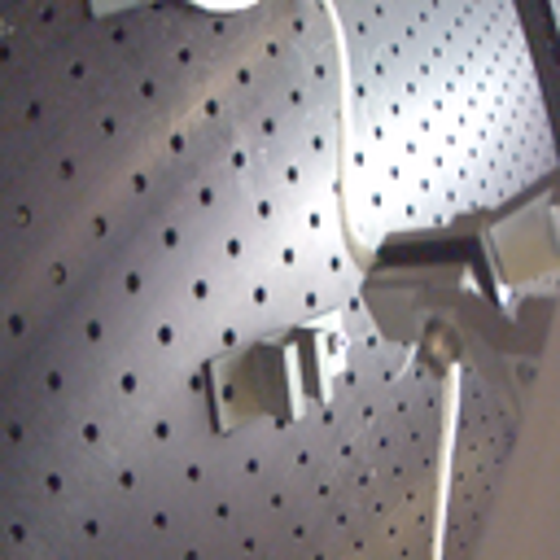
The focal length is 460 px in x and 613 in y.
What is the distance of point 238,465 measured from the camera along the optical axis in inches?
9.60

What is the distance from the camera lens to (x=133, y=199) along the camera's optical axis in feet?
0.684

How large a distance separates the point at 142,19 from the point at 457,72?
0.274 meters

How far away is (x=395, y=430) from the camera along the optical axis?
317 mm

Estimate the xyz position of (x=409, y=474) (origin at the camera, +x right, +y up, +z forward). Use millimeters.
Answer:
(94, -108, 327)

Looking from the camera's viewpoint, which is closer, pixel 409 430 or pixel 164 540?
pixel 164 540

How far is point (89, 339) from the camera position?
0.215 m

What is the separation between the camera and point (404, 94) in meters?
0.319

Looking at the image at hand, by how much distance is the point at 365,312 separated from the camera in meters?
0.296

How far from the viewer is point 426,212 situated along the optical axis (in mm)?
334

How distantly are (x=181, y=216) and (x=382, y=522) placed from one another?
0.713ft

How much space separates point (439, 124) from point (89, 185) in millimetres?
266

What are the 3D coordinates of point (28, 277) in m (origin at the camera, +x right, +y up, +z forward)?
(-0.112, 0.002, 0.181)

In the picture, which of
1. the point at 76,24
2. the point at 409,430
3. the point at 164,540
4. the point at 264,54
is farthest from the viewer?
the point at 409,430

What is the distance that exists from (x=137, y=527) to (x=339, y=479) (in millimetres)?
133

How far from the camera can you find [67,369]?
0.191 metres

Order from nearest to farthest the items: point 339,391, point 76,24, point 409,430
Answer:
point 76,24, point 339,391, point 409,430

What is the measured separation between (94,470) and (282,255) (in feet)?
0.462

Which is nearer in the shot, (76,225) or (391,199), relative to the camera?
(76,225)

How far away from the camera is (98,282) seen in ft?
0.654

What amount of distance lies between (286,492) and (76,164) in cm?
17.9

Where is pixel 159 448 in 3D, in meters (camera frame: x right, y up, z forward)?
(-0.062, -0.062, 0.218)

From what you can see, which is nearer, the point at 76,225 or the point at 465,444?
the point at 76,225
